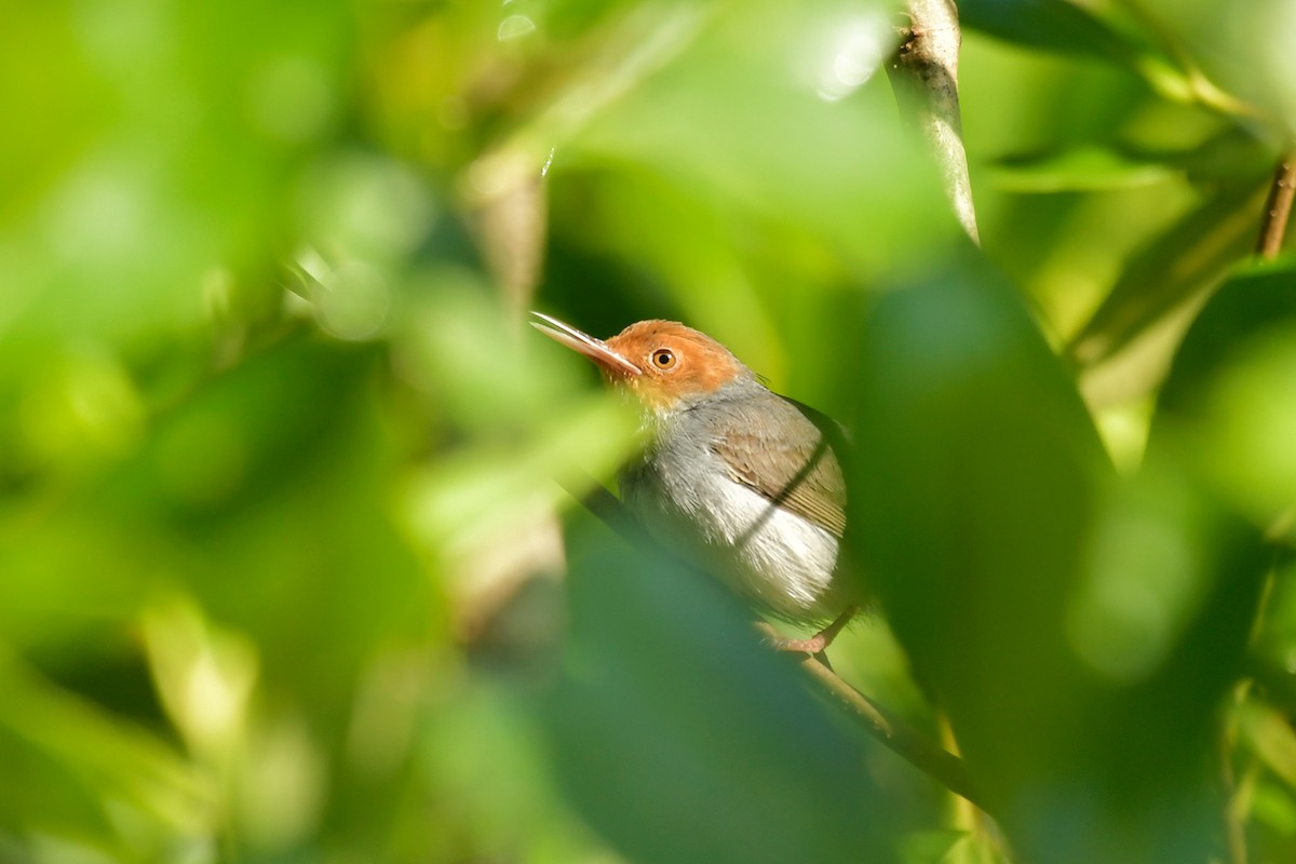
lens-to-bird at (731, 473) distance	30.0 cm
